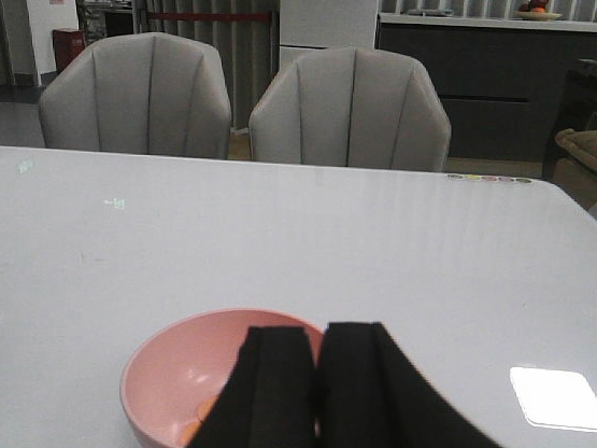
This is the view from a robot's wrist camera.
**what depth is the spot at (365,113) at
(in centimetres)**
130.2

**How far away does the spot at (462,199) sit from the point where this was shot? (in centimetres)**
78.9

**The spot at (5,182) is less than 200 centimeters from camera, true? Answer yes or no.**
yes

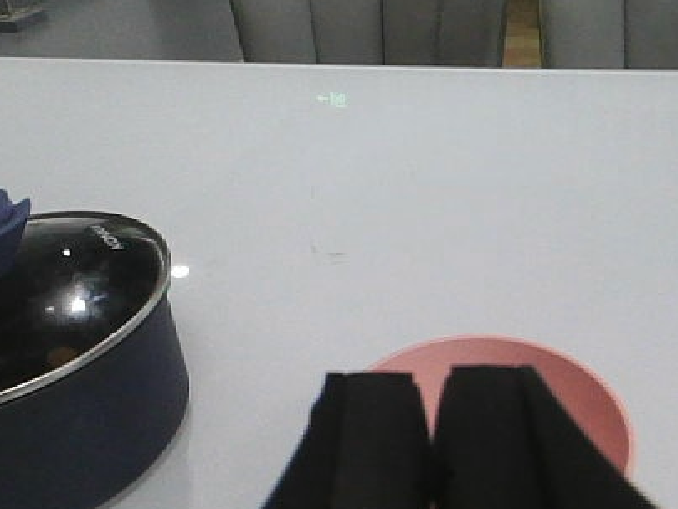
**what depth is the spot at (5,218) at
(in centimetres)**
42.0

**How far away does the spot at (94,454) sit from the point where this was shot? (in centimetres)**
41.0

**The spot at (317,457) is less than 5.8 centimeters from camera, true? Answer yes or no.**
no

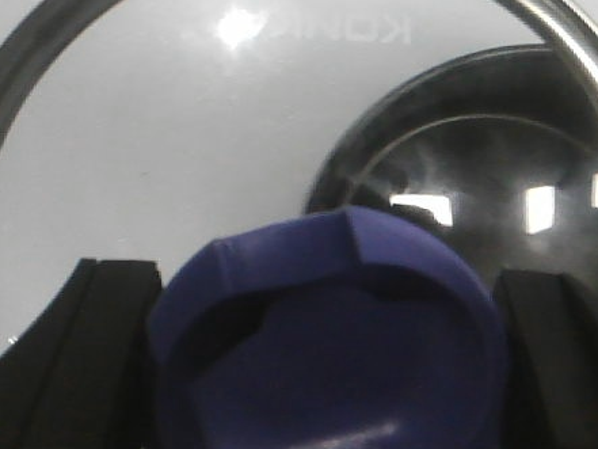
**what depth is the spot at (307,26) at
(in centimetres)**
30.4

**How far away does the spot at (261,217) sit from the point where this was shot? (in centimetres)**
30.9

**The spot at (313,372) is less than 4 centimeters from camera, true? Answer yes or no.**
no

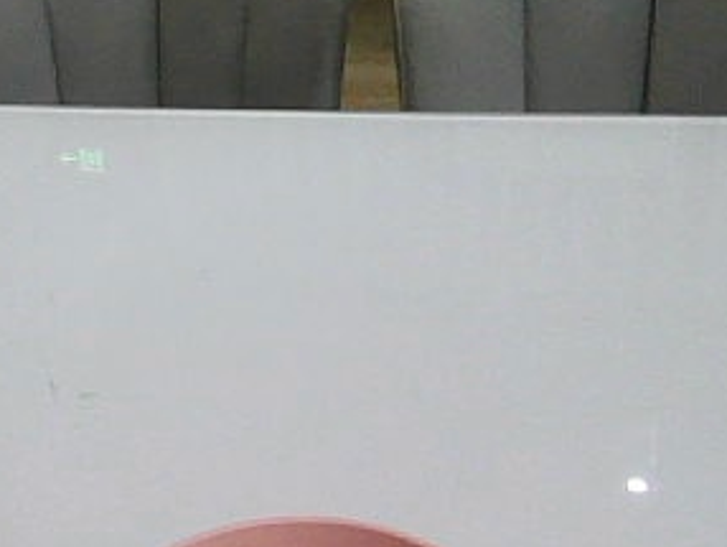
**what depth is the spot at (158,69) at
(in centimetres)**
143.0

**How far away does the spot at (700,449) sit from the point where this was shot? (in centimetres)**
54.4

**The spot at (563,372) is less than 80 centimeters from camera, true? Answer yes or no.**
yes

